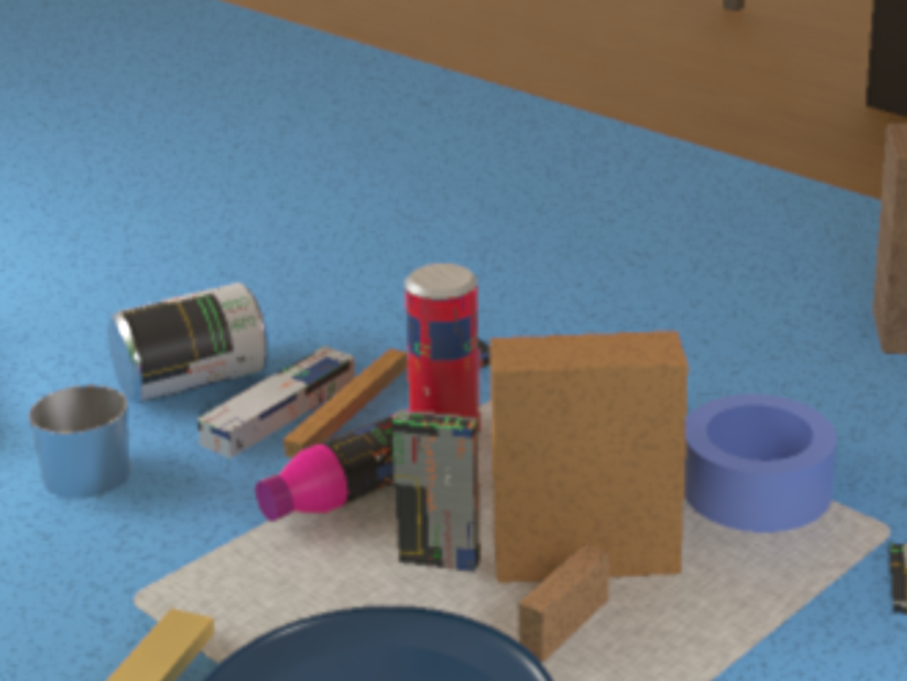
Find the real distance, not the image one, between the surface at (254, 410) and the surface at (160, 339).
Roughly 96 millimeters

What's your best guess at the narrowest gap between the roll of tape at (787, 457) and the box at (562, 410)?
Roughly 33 millimeters

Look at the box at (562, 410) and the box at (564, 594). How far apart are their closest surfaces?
Roughly 13 millimeters

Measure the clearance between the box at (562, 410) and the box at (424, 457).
Roughly 10 millimeters

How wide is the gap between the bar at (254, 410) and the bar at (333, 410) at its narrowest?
Roughly 11 millimeters

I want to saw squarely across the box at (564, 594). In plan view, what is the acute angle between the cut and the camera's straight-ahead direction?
Roughly 53 degrees

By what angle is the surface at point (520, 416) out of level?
Roughly 90 degrees

